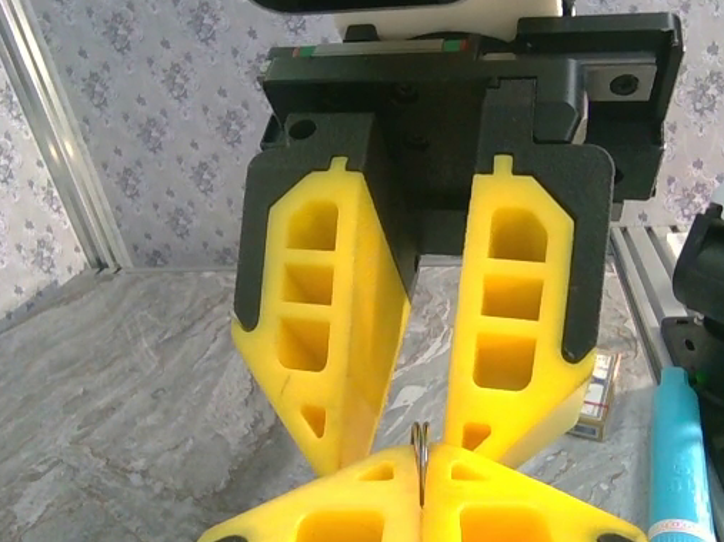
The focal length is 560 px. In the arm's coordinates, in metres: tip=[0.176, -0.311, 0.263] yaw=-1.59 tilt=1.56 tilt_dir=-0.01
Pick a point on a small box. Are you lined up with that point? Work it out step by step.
Small box: pixel (591, 424)
Going straight down, the gripper lands: below the image
Offset right in the image ≈ 0.101 m
Offset up in the image ≈ 0.249 m
Image right, in the arm's axes = (cos(yaw), sin(yaw)) = (cos(-1.59), sin(-1.59)) = (-0.019, -1.000)
Image up, in the arm's axes = (-sin(yaw), cos(yaw)) = (1.000, -0.019)
Move = offset right × image right + offset up × image up = 0.101 × (-0.019, -1.000) + 0.249 × (1.000, -0.019) = (0.247, -0.106) m
Target = tip + move = (0.176, -0.311) + (0.247, -0.106) = (0.423, -0.417) m
Distance to move = √(0.247² + (-0.106)²) = 0.269 m
Lined up (within 0.02 m)? 0.269 ≥ 0.02, so no
